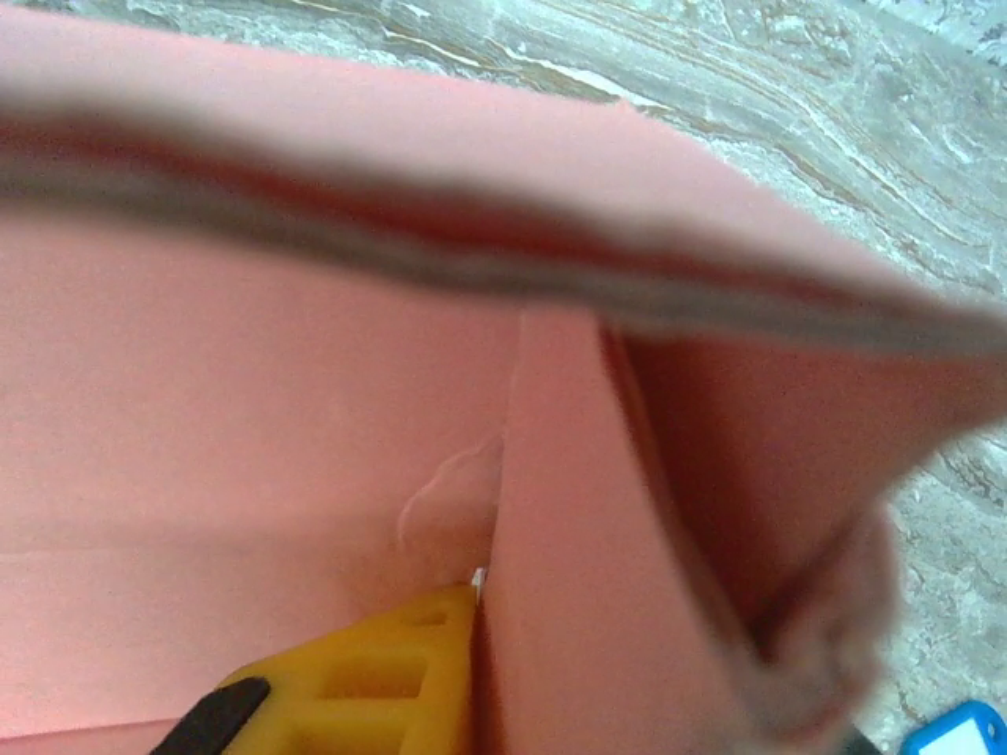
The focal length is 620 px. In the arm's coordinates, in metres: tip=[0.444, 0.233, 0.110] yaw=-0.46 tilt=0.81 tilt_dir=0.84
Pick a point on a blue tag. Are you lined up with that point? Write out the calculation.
Blue tag: at (970, 730)
Where the gripper would land, going straight down: (426, 602)
Error right in the picture ≈ 0.190 m
Error up in the picture ≈ -0.045 m
Picture right, in the arm's axes = (cos(yaw), sin(yaw)) = (cos(-0.46), sin(-0.46)) = (0.896, -0.444)
Picture up, in the arm's axes = (-sin(yaw), cos(yaw)) = (0.444, 0.896)
Move = error right × picture right + error up × picture up = 0.190 × (0.896, -0.444) + (-0.045) × (0.444, 0.896) = (0.150, -0.125) m
Target = tip + move = (0.444, 0.233) + (0.150, -0.125) = (0.594, 0.108) m
Distance to move = √(0.150² + (-0.125)²) = 0.195 m
Lined up (within 0.02 m)? 0.195 ≥ 0.02, so no
